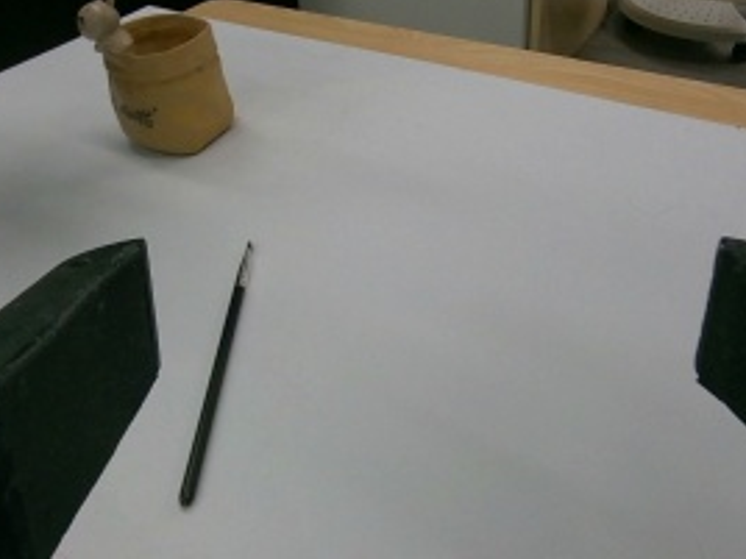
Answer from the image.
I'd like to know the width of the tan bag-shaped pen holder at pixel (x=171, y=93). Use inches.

3.0 inches.

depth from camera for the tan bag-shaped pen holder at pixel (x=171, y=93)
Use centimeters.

39.4 centimeters.

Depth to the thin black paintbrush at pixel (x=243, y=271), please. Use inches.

12.7 inches.

